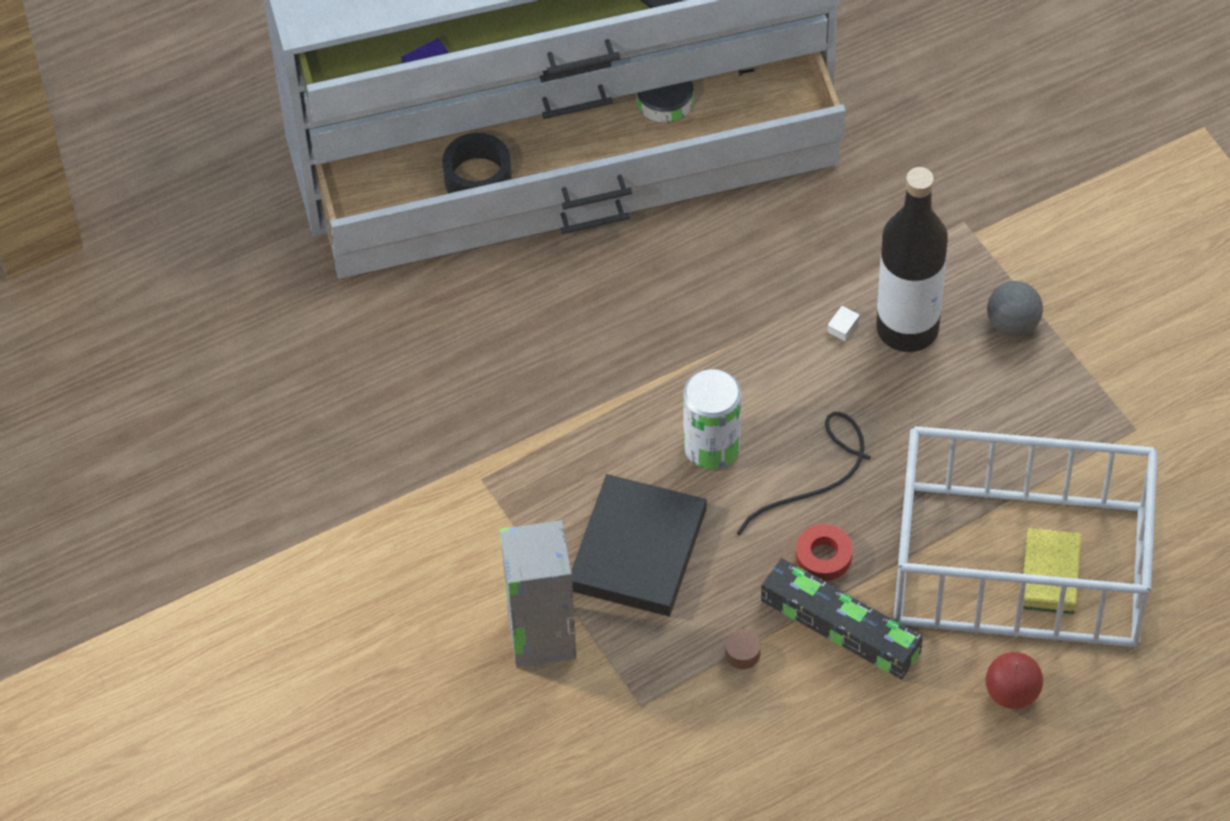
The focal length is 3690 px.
Tell me the distance from the viewpoint to the ball at <1015, 309>. (in m)
Answer: 4.37
how far away is the cap at <743, 649> from the camera in this shot
(in m)
Answer: 4.18
Kindly provide the distance between the cap at <743, 649> and the box at <538, 593>. (in m)
Answer: 0.26
I'd like the distance from the camera to the box at <538, 593>. (in m)
Answer: 4.06
